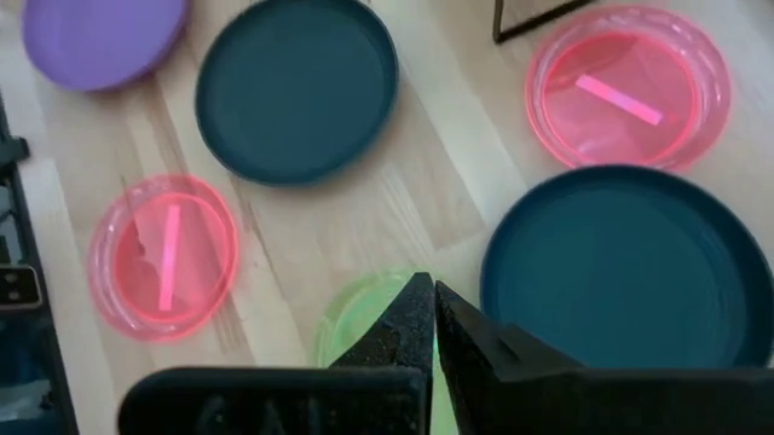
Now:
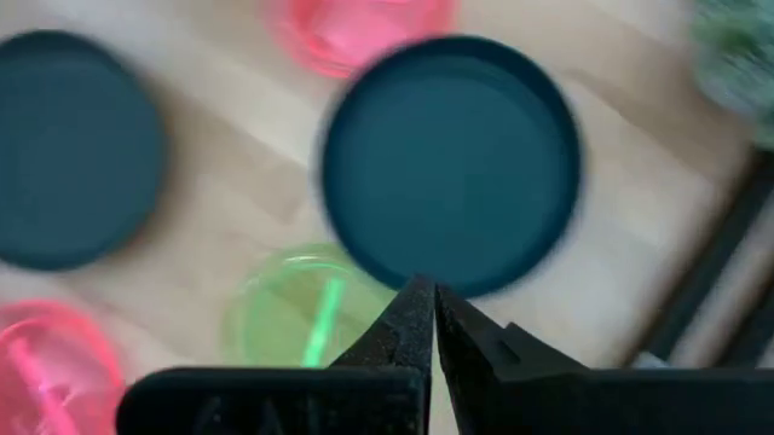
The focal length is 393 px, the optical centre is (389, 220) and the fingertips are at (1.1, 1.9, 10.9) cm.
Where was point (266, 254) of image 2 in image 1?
[401, 263]
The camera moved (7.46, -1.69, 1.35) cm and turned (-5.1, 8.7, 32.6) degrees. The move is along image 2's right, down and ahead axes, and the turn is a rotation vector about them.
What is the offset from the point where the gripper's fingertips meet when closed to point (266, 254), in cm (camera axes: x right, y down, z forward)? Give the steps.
Match in image 1: (401, 263)
Lens distortion: small
Corrected for the turn = (401, 263) rotated by (5.1, -8.7, -32.6) degrees = (356, 233)
Shift in x = 356 − 266 = 90 px
Pixels from centre = 356 − 389 = -33 px
Depth = (focal length × move right − pixels from centre × move ahead) / shift = (393 × 7.46 − (-33) × 1.35) / 90 = (2931.78 − (-44.55)) / 90 = 2976.33 / 90 = 33.1 cm
Right of the camera = (x − centre x) × depth / focal length = (266 − 389) × 33.1 / 393 = -10.4 cm
Down from the camera = (y − centre y) × depth / focal length = (254 − 220) × 33.1 / 393 = 2.9 cm
Offset = (right, down, depth) − fingertips = (-10.4, 2.9, 33.1) − (1.1, 1.9, 10.9) = (-11.5, 1.0, 22.2) cm
Between the fingers? no
